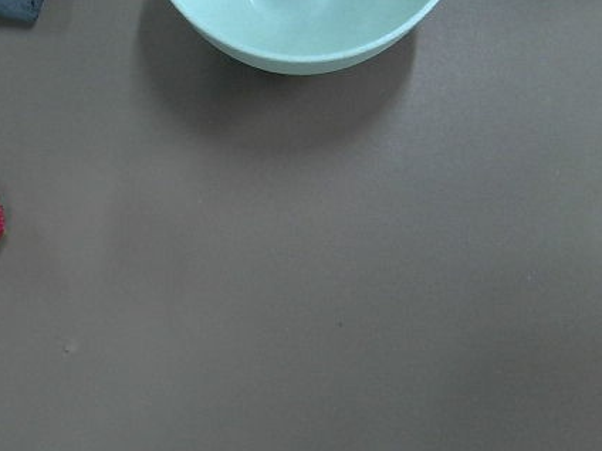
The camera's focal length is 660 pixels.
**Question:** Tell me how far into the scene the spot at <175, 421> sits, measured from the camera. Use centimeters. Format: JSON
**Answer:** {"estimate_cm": 29.4}

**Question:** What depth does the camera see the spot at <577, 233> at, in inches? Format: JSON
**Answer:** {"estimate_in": 12.2}

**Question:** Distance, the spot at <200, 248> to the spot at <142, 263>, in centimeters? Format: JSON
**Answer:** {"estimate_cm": 2.8}

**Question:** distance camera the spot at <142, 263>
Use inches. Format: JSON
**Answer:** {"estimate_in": 12.0}

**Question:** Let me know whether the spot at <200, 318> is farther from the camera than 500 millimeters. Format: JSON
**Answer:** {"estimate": false}

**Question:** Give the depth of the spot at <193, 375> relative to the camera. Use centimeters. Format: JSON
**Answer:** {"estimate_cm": 29.7}

